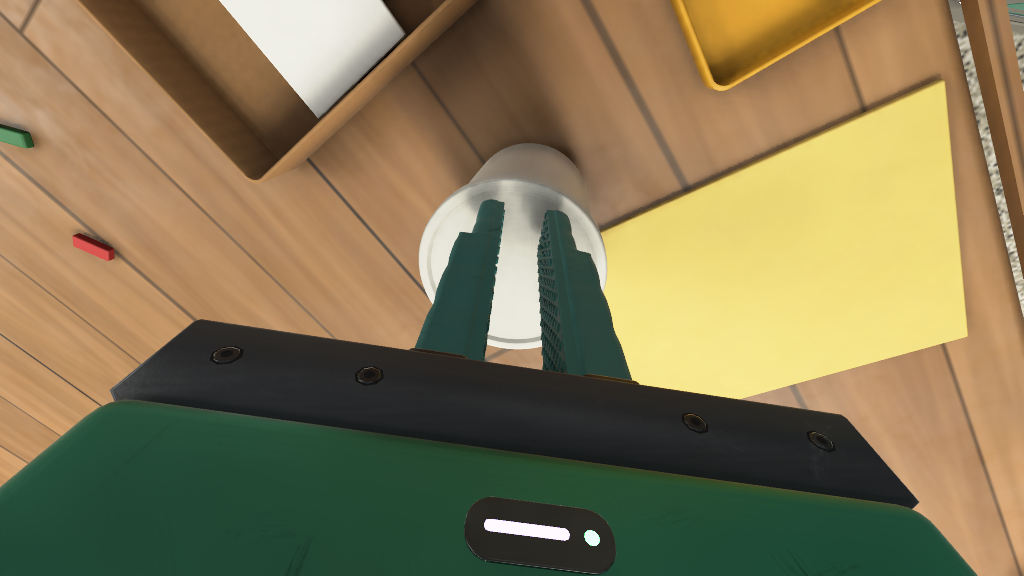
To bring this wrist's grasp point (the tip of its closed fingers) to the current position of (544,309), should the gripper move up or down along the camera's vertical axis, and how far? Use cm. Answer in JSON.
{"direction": "down", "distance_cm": 3.8}

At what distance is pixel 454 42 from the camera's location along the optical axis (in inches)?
11.52

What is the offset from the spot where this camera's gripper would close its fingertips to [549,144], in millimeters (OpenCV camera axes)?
(24, -80, 112)

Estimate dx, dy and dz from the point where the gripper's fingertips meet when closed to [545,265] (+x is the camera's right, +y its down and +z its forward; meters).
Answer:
(0.009, 0.020, -0.038)

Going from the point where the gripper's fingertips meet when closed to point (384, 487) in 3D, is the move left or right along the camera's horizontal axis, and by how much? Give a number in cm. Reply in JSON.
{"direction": "left", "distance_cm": 2.1}

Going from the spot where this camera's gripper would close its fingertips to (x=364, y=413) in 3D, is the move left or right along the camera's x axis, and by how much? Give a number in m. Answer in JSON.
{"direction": "left", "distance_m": 0.028}

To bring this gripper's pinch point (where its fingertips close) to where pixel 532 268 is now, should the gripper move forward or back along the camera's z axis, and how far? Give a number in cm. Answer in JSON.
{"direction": "forward", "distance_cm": 2.2}

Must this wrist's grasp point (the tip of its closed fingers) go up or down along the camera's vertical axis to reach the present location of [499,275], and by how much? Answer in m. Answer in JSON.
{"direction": "down", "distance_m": 0.023}

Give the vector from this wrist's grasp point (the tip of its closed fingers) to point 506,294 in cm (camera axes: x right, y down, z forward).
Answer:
(-0.8, 3.3, 3.2)

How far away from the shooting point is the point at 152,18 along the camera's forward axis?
0.302 m

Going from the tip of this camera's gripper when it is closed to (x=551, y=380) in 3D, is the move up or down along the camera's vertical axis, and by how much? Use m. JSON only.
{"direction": "down", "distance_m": 0.047}

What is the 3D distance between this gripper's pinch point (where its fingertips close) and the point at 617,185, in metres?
0.153

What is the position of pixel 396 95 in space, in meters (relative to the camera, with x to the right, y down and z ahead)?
(-0.087, -0.145, 0.314)

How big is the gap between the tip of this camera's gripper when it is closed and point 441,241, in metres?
0.048

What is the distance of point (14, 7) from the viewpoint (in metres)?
0.315

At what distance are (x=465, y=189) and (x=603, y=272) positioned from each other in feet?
0.276

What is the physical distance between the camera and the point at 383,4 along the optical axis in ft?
0.870

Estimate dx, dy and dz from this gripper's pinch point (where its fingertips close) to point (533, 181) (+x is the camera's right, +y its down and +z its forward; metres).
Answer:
(0.006, -0.023, -0.002)

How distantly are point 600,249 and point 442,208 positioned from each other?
85 millimetres

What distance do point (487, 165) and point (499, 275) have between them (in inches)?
3.60
